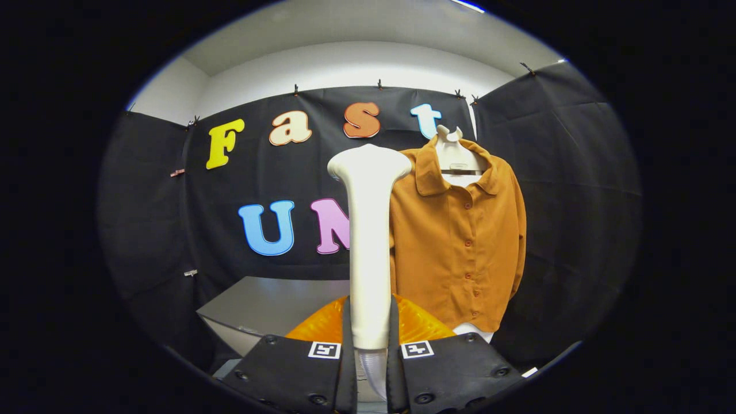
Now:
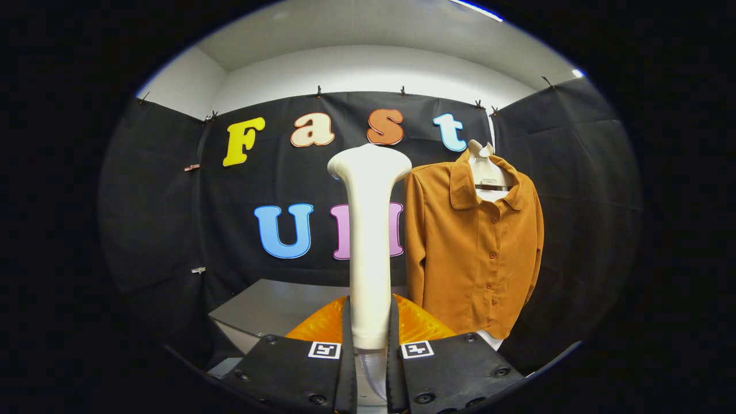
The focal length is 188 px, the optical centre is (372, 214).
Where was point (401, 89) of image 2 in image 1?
[378, 83]
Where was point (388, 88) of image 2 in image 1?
[365, 82]
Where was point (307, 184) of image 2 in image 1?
[287, 181]
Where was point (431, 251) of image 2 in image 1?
[399, 240]
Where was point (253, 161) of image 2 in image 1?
[234, 163]
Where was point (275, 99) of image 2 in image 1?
[254, 100]
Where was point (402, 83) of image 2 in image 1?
[378, 77]
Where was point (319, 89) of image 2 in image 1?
[296, 88]
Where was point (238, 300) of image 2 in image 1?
[223, 296]
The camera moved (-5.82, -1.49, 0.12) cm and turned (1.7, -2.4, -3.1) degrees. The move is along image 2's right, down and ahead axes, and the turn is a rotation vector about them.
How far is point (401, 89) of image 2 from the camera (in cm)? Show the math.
Match in image 1: (378, 83)
Lens distortion: too large to triangulate
Estimated depth ≈ 90.3 cm
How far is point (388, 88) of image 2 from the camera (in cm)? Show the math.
Match in image 1: (365, 82)
Lens distortion: too large to triangulate
Estimated depth ≈ 89.7 cm
